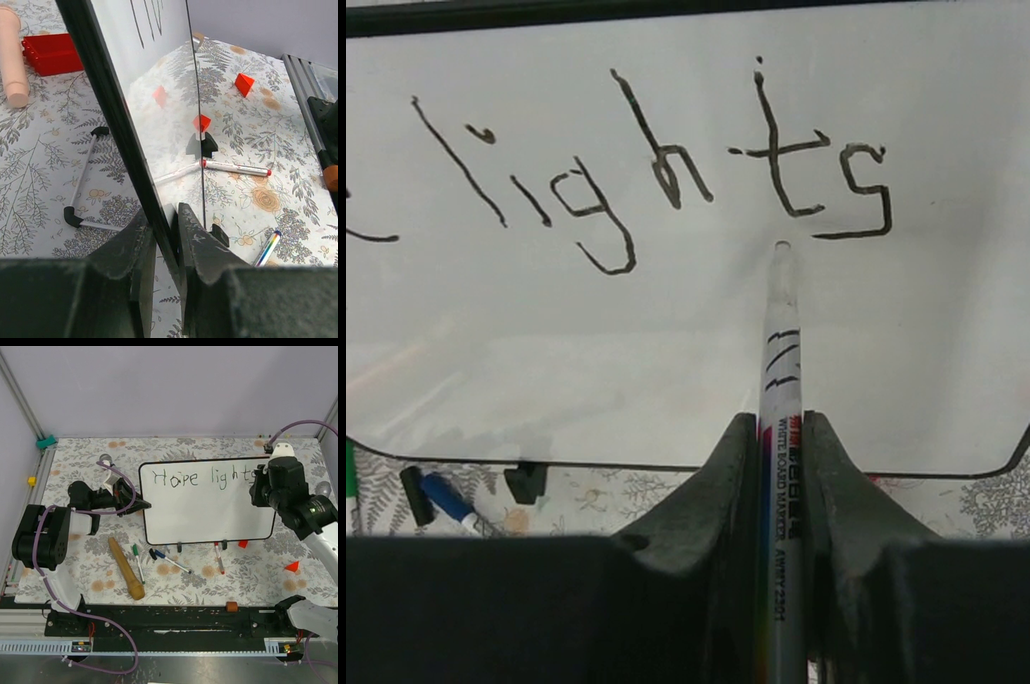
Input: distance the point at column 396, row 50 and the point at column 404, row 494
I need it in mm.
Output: 376 millimeters
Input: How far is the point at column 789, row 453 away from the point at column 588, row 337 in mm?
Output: 183 millimeters
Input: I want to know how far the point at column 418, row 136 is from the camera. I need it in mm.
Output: 198 millimeters
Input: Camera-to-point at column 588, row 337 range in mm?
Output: 281 millimeters
